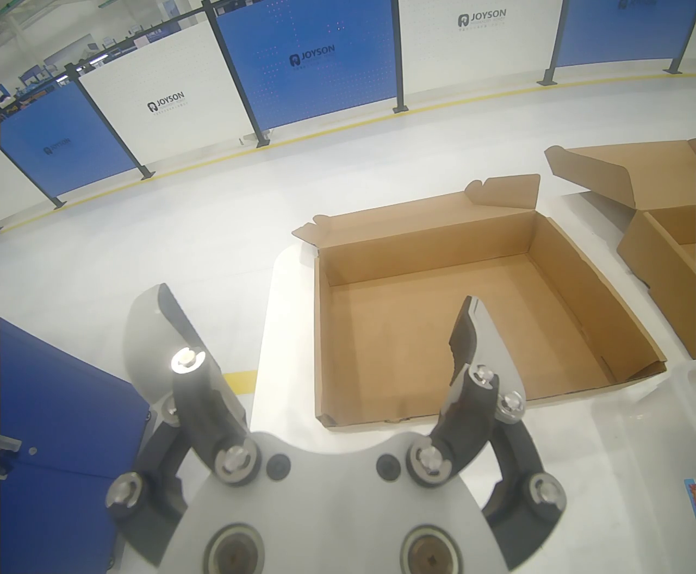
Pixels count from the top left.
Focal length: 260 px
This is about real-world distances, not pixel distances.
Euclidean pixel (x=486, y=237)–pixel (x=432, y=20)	2.94 metres.
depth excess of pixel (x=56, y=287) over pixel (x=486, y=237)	1.57 metres.
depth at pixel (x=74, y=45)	2.19 metres.
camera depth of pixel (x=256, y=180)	2.36 metres.
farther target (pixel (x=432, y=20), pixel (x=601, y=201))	Pixel (x=432, y=20).
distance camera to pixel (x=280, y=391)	0.32 metres.
